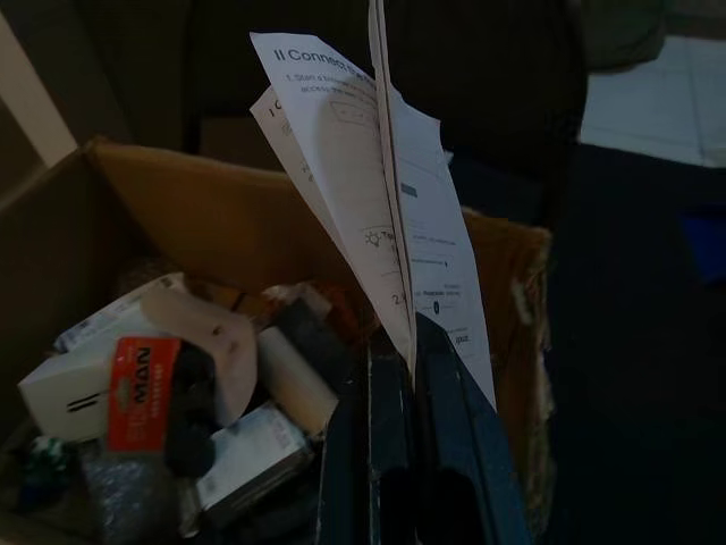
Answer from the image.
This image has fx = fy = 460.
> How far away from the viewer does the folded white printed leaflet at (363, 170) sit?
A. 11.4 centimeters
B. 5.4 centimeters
A. 11.4 centimeters
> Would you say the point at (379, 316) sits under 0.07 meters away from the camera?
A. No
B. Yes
A. No
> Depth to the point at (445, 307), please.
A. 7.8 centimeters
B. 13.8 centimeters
B. 13.8 centimeters
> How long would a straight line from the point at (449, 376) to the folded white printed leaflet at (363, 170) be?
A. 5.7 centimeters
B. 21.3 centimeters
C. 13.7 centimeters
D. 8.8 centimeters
A. 5.7 centimeters
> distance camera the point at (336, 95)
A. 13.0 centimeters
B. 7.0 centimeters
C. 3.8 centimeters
A. 13.0 centimeters
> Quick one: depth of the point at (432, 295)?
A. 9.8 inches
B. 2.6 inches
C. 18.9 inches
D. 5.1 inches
D. 5.1 inches
